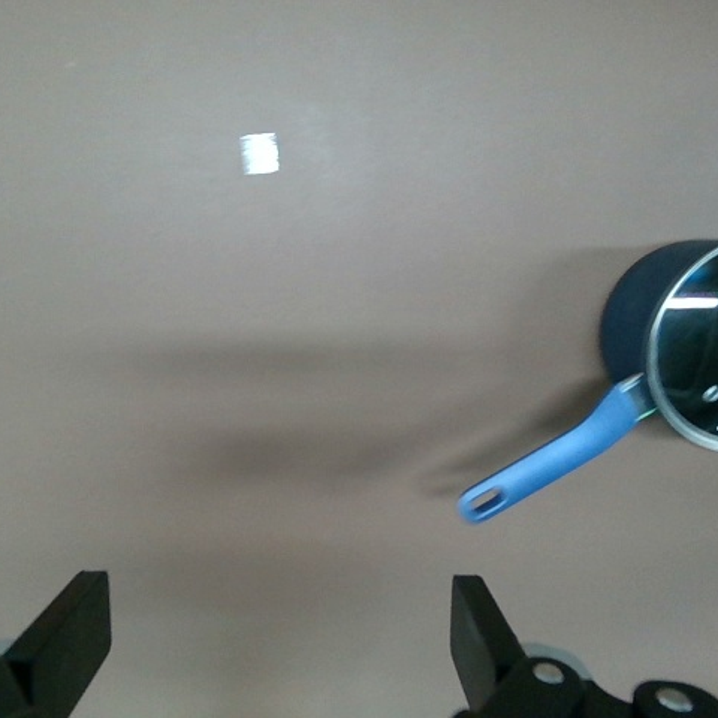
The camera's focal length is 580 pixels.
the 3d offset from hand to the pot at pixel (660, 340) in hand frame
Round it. right by 11 inches / up by 2 inches / forward by 11 inches
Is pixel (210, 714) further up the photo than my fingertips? no
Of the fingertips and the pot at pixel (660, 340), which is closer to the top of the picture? the pot at pixel (660, 340)
